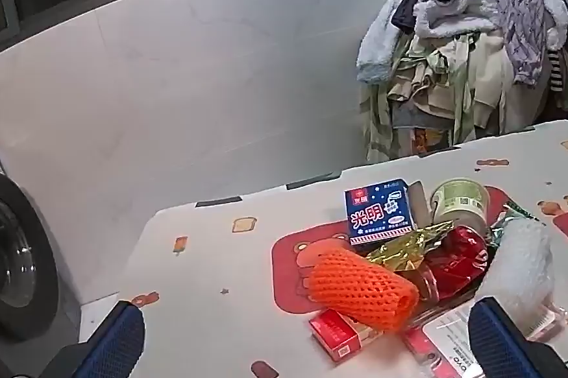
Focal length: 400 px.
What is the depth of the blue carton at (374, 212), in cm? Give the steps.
Real size ≈ 8.3 cm
Edges: (348, 217), (408, 207)
Size in the image = √((408 − 348)² + (217 − 207)²) = 61 px
Depth = focal length × real size ÷ size in the image = 400 × 8.3 ÷ 61 = 54.4 cm
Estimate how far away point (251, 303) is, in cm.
50.5
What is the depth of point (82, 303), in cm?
136.5
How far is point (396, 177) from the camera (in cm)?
71.7
